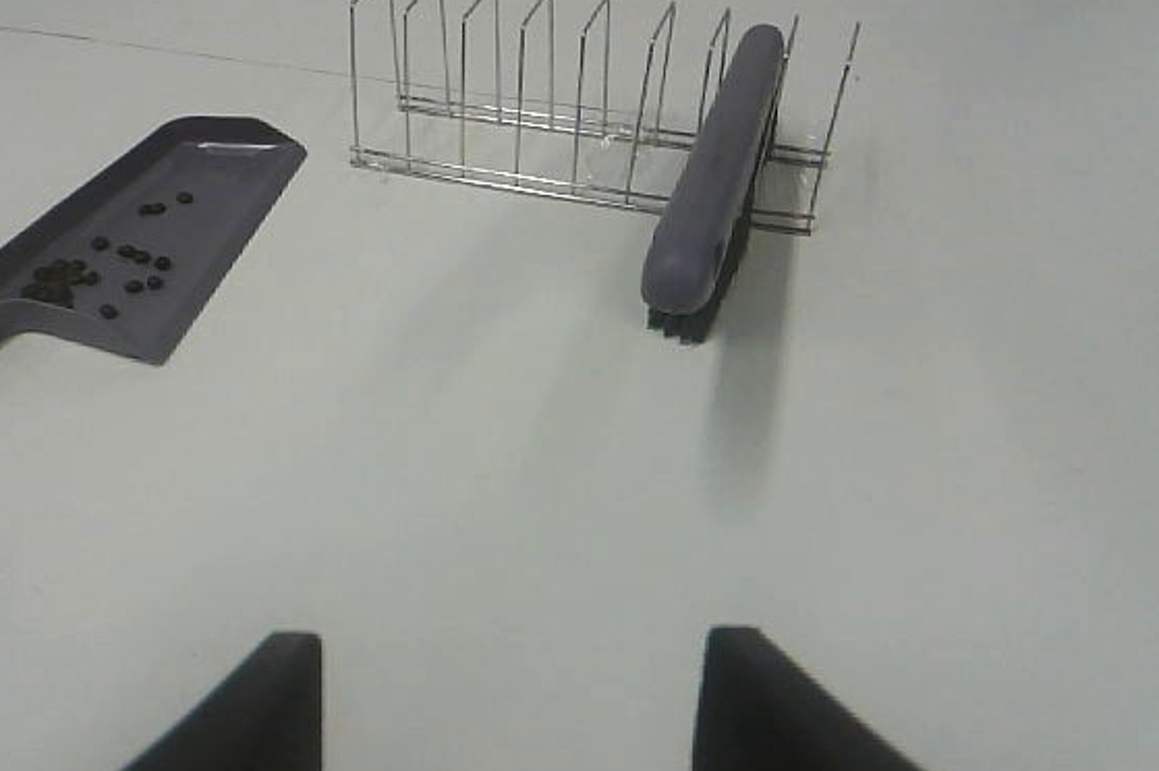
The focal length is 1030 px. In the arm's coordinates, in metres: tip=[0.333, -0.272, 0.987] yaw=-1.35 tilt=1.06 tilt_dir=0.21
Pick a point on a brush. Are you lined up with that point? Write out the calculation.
Brush: at (712, 168)
Where the gripper would land, going straight down: below the image
Gap right in the image ≈ 0.100 m
Gap up in the image ≈ 0.327 m
Image right, in the arm's axes = (cos(yaw), sin(yaw)) = (cos(-1.35), sin(-1.35)) = (0.219, -0.976)
Image up, in the arm's axes = (-sin(yaw), cos(yaw)) = (0.976, 0.219)
Move = gap right × image right + gap up × image up = 0.100 × (0.219, -0.976) + 0.327 × (0.976, 0.219) = (0.341, -0.026) m
Goal = tip + move = (0.333, -0.272) + (0.341, -0.026) = (0.674, -0.298) m
Distance to move = √(0.341² + (-0.026)²) = 0.342 m
Lined up (within 0.02 m)? 0.342 ≥ 0.02, so no
